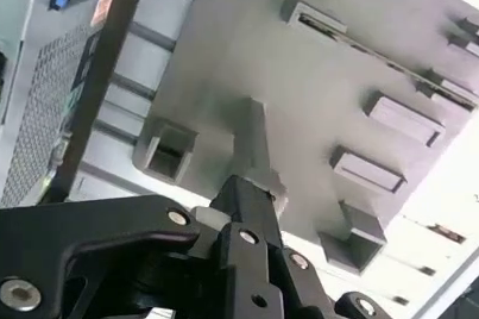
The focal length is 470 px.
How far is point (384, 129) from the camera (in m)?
0.35
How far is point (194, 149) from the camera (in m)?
0.37
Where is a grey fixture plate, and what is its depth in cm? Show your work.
Pixel: (238, 51)
Endpoints: (184, 28), (451, 141)
Size in pixels = sqrt((451 - 184)^2 + (141 - 28)^2) = 290 px
Actual size: about 21.4 cm
Distance from the camera = focal length * actual size / size in pixels = 470 * 21.4 / 290 = 34.7 cm
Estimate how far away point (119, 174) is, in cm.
38.8
